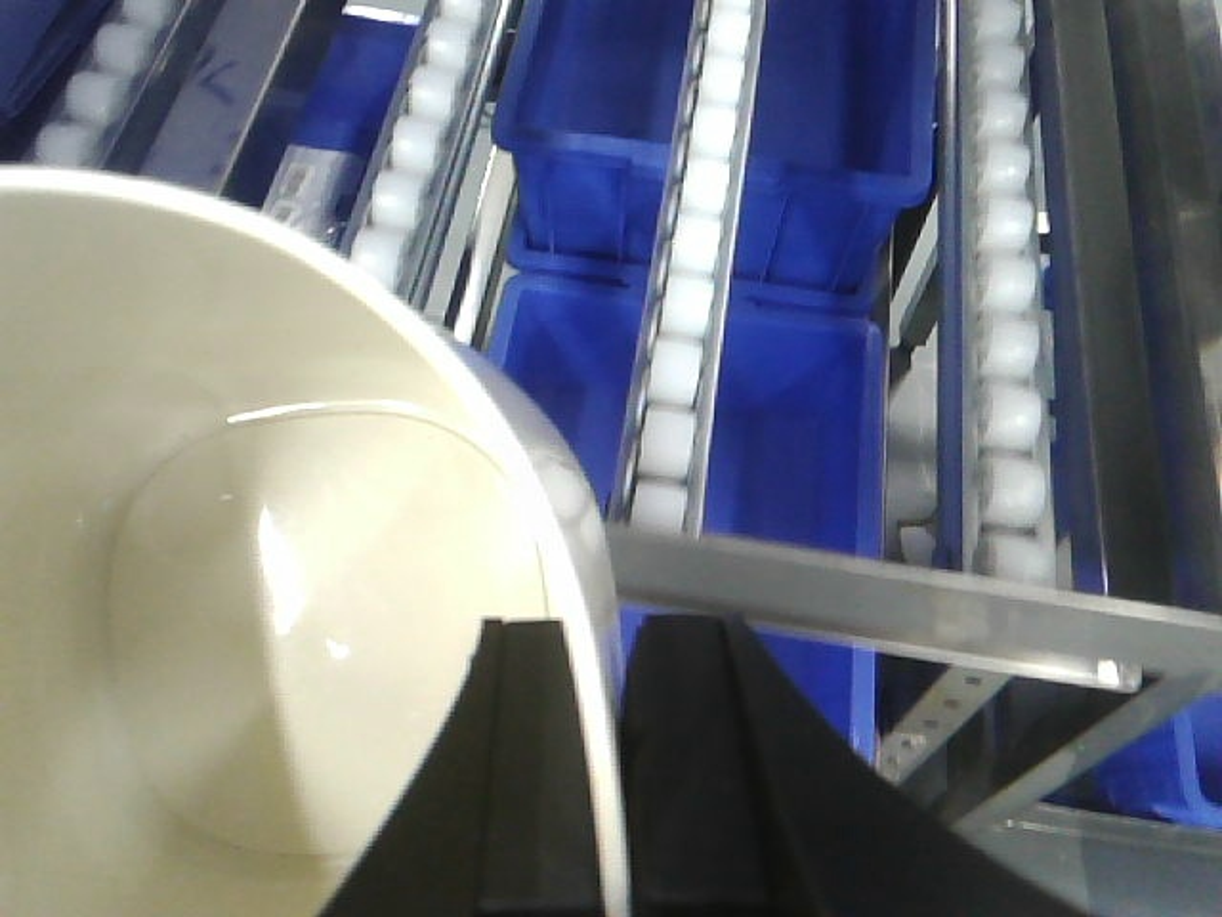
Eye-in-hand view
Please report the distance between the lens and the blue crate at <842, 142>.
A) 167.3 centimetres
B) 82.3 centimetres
B
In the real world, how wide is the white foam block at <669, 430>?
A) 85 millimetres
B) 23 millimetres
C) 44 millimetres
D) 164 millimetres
B
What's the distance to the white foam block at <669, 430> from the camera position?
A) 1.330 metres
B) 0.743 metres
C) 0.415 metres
C
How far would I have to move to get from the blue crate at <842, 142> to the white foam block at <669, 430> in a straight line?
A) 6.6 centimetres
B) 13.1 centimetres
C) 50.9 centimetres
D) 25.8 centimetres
C
